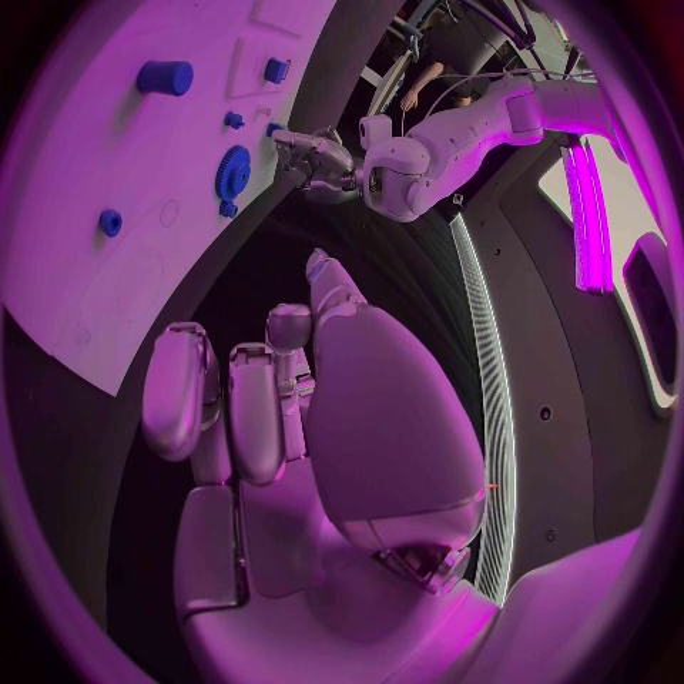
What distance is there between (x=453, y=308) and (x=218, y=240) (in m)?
1.72

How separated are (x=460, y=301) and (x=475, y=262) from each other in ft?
2.21

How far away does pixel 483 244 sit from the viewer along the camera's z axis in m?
1.83

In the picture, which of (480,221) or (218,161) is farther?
(480,221)

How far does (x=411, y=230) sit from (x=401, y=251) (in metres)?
0.41

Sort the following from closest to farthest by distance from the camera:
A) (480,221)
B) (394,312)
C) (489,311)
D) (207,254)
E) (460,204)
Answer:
(207,254), (394,312), (489,311), (480,221), (460,204)

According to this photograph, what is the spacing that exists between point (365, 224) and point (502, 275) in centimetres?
157.2

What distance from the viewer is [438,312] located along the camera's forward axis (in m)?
1.27

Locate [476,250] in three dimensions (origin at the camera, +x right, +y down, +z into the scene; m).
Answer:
(1.764, -0.926, 1.915)

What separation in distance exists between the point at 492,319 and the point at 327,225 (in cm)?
168.3

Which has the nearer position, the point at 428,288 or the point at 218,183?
the point at 218,183

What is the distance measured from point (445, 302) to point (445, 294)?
3.73 inches

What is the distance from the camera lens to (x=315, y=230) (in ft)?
2.73

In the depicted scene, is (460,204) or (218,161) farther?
(460,204)

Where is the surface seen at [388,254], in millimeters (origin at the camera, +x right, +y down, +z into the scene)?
(327, -436, 1114)

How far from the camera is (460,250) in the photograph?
7.140ft

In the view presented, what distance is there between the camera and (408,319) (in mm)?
1029

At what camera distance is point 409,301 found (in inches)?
42.93

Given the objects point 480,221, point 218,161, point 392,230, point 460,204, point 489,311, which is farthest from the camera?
point 460,204

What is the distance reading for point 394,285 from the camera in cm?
104.5

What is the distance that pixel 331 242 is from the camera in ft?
2.83

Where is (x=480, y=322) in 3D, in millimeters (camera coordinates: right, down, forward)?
(1446, -159, 1588)

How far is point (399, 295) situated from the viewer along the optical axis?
3.449ft
